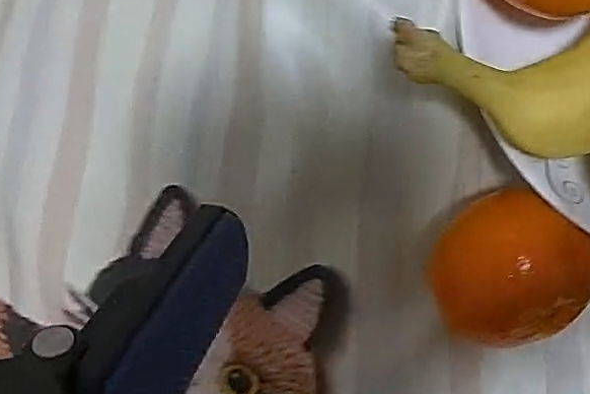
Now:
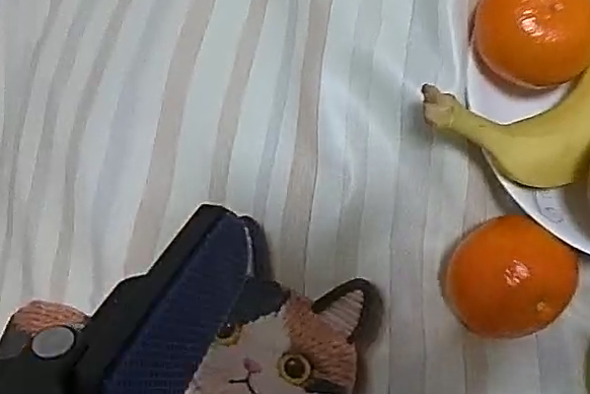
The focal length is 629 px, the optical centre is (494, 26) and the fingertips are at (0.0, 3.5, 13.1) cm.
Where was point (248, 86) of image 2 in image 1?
[177, 18]
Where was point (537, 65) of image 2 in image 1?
out of view
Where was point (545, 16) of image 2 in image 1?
out of view
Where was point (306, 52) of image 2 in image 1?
out of view
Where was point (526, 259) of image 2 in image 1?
[534, 250]
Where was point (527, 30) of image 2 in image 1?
out of view
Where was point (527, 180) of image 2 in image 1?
[537, 147]
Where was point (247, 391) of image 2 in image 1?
out of view
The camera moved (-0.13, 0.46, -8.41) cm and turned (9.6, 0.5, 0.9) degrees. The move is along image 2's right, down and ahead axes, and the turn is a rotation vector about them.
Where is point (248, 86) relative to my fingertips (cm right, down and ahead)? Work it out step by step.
Match in image 1: (177, 18)
Lens distortion: too large to triangulate
Estimated depth ≈ 31.7 cm
Right of the camera ≈ -13.1 cm
Down from the camera ≈ 3.2 cm
From the fingertips = (right, down, depth) - fingertips = (-13.1, 3.2, 31.7) - (0.0, 3.5, 13.1) = (-13.1, -0.3, 18.6) cm
Between the fingers? no
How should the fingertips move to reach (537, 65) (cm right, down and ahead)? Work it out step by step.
Match in image 1: out of view, so can't triangulate
Estimated depth ≈ 30.5 cm
Right of the camera = (x - centre x) * depth / focal length = (537 - 494) * 30.5 / 629 = 2.1 cm
Down from the camera = (y - centre y) * depth / focal length = (65 - 26) * 30.5 / 629 = 1.9 cm
From the fingertips = (right, down, depth) - fingertips = (2.1, 1.9, 30.5) - (0.0, 3.5, 13.1) = (2.1, -1.6, 17.4) cm
Between the fingers? no
